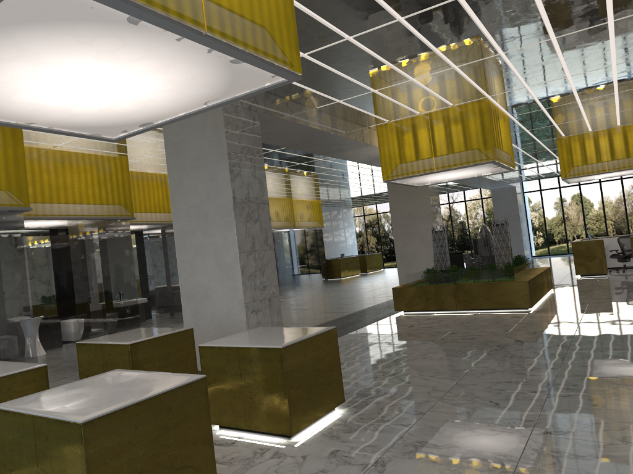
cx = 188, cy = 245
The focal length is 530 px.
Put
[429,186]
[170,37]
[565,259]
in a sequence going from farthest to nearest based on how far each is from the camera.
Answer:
[565,259], [429,186], [170,37]

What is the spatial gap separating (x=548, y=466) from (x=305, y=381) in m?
2.55

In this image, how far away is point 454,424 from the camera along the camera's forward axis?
249 inches

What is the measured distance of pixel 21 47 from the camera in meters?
4.32

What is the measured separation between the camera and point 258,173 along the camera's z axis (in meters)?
11.2

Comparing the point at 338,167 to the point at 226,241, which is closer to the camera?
the point at 226,241

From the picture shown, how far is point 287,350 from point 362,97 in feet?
29.3

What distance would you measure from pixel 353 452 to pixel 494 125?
12.6 m

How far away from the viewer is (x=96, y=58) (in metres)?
4.70

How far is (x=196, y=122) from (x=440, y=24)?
15.5 feet

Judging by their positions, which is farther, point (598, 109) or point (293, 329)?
point (598, 109)

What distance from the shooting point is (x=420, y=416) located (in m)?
6.73

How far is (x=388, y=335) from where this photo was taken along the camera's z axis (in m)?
12.9

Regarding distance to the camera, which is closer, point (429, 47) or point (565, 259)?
point (429, 47)

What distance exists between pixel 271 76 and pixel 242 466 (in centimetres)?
422

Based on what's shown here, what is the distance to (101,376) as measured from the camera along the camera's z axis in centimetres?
557

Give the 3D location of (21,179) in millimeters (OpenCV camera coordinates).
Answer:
(-3803, -1507, 12076)

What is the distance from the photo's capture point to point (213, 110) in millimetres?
10542

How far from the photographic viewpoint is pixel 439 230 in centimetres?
1783

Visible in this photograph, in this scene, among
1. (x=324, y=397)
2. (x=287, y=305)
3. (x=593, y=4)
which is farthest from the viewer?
(x=287, y=305)

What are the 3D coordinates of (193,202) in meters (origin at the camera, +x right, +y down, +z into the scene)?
(0.10, -0.89, 10.97)

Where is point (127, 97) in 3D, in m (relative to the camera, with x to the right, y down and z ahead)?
(-0.67, -1.64, 5.83)

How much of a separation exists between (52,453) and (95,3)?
3.44m
